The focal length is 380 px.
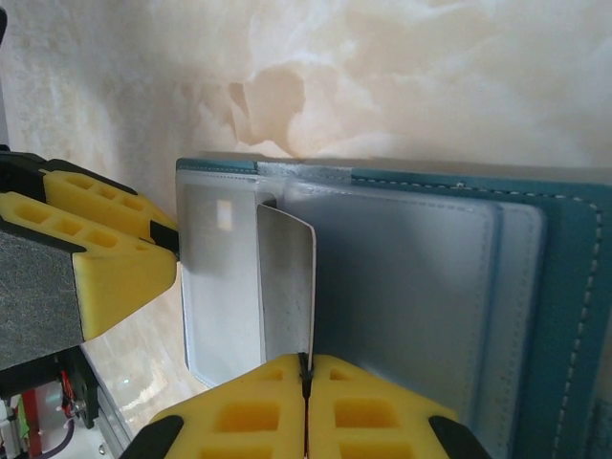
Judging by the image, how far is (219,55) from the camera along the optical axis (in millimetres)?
139

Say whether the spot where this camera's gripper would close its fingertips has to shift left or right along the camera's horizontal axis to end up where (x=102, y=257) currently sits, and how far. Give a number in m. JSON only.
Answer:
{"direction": "left", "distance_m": 0.069}

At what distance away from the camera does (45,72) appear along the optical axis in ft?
1.029

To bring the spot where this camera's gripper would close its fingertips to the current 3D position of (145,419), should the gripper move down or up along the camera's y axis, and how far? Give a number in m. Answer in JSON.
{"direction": "down", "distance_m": 0.101}

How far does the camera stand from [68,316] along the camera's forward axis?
0.128 meters

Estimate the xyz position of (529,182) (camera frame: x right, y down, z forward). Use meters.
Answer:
(0.043, -0.010, 0.073)

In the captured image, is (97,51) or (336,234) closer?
(336,234)

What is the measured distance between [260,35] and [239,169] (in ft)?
0.145

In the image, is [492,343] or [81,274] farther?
[81,274]

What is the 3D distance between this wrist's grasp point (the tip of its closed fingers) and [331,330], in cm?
2.0

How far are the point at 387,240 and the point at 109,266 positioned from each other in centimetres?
9.5

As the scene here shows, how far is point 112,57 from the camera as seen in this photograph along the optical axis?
0.689 ft

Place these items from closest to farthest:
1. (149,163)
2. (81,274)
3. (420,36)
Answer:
(420,36) → (81,274) → (149,163)

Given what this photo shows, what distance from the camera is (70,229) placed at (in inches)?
5.27

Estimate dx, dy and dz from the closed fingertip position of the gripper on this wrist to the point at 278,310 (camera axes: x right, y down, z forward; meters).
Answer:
(-0.009, -0.011, 0.027)

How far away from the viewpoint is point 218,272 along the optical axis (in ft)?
0.485

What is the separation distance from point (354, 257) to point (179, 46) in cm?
12.3

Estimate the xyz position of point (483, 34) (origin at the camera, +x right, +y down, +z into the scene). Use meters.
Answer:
(0.036, -0.040, 0.075)

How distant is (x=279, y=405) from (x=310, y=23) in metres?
0.099

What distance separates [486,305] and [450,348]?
0.56 inches

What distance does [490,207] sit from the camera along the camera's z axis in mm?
74

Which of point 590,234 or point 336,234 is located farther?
point 336,234

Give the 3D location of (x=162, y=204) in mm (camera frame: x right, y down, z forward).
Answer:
(-75, -15, 194)

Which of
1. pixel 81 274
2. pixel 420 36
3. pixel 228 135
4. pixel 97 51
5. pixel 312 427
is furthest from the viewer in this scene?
pixel 97 51

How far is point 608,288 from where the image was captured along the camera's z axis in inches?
2.57

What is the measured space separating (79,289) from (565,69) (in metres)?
0.143

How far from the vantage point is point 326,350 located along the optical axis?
114 millimetres
